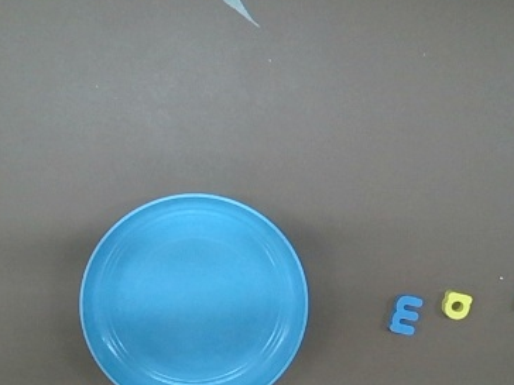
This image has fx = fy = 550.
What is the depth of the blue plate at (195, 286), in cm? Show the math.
True span ≈ 19.7 cm
Opposite edges: (81, 304), (307, 304)
Span in the image = 307 - 81 = 226 px
Distance from the camera = focal length · true span / span in the image = 550 · 19.7 / 226 = 47.9 cm
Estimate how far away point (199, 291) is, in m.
0.492
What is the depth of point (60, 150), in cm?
47.2
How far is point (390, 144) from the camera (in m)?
0.490
